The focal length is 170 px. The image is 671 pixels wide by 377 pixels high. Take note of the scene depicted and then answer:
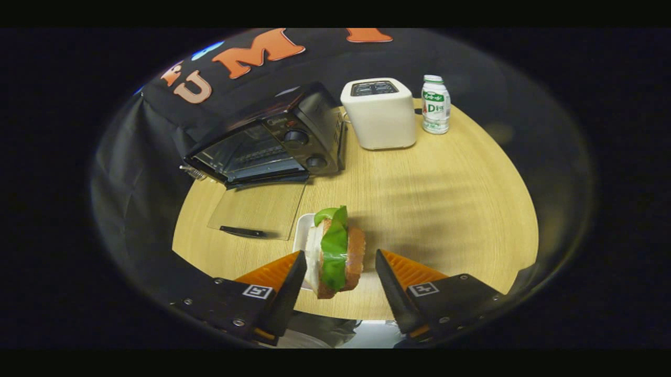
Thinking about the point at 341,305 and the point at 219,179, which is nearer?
the point at 341,305

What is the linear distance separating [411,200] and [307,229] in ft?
0.59

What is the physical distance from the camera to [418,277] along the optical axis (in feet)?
0.30

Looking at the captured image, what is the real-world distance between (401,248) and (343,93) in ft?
1.07

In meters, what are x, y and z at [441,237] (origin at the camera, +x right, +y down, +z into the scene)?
(0.157, 0.076, 0.226)

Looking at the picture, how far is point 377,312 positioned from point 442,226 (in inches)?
7.31

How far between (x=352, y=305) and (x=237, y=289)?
0.22m

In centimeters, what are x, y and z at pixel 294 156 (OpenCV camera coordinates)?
(-7.8, -7.6, 28.1)

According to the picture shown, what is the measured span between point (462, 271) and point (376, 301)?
0.471 feet

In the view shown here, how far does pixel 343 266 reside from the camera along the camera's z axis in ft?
0.40

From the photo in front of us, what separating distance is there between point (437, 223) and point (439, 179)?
0.09 m

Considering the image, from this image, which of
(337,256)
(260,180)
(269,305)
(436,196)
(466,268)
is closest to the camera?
(269,305)

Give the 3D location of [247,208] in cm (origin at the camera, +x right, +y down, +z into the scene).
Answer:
(-24.0, 3.7, 39.5)

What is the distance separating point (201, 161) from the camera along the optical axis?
0.33 meters

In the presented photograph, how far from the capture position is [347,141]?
1.291 ft

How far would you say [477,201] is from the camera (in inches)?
8.91

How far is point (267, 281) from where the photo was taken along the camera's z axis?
88 millimetres

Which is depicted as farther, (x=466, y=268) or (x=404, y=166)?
(x=404, y=166)

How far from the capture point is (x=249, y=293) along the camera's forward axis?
66mm

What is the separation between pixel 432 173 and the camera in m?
0.28

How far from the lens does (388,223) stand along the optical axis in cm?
26.9

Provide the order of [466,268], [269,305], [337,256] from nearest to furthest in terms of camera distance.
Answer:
[269,305] < [337,256] < [466,268]
